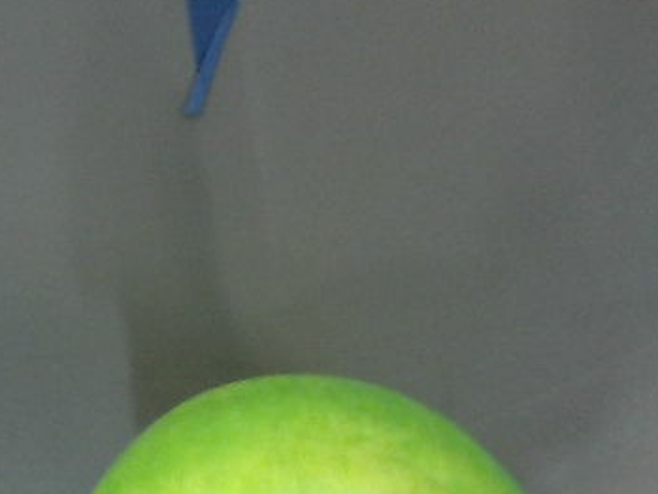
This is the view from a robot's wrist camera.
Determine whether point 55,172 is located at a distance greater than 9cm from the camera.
Yes.
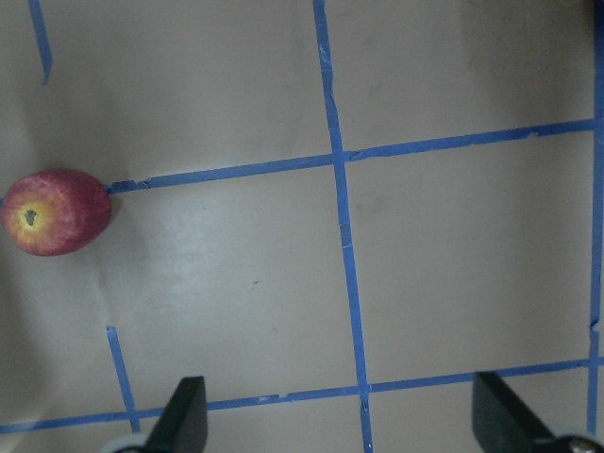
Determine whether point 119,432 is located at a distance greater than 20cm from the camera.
Yes.
